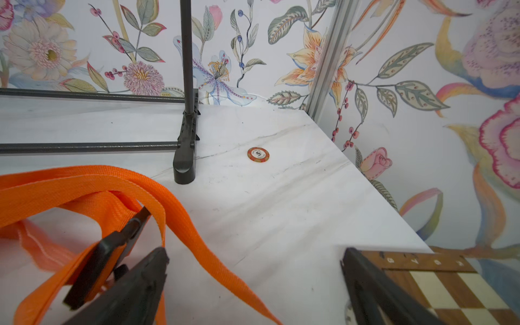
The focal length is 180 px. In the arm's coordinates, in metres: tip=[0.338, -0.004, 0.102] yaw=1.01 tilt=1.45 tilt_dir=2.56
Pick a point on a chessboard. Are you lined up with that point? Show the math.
Chessboard: at (449, 287)
Spot straight below the gripper: (240, 324)
Offset right in the picture ~ 0.174 m
Offset up in the picture ~ 0.021 m
Picture right, in the arm's axes = (cos(yaw), sin(yaw)) = (cos(1.01), sin(1.01)) = (0.532, 0.847)
Picture up, in the arm's axes = (-sin(yaw), cos(yaw)) = (-0.847, 0.532)
Move = offset right * picture right + offset up * picture up = 0.174 * (0.532, 0.847) + 0.021 * (-0.847, 0.532) = (0.075, 0.159) m
New position = tip + move = (0.338, -0.004) + (0.075, 0.159) = (0.413, 0.155) m
Distance to move = sqrt(0.075**2 + 0.159**2) = 0.176 m
Lined up (within 0.02 m)? 0.176 >= 0.02, so no
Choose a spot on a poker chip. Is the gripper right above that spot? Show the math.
Poker chip: at (258, 154)
Spot straight below the gripper: (240, 324)
Offset right in the picture ~ 0.017 m
Offset up in the picture ~ 0.221 m
Picture right, in the arm's axes = (cos(yaw), sin(yaw)) = (cos(1.01), sin(1.01)) = (0.532, 0.847)
Picture up, in the arm's axes = (-sin(yaw), cos(yaw)) = (-0.847, 0.532)
Move = offset right * picture right + offset up * picture up = 0.017 * (0.532, 0.847) + 0.221 * (-0.847, 0.532) = (-0.178, 0.132) m
New position = tip + move = (0.338, -0.004) + (-0.178, 0.132) = (0.160, 0.128) m
Distance to move = sqrt((-0.178)**2 + 0.132**2) = 0.222 m
Lined up (within 0.02 m)? 0.222 >= 0.02, so no
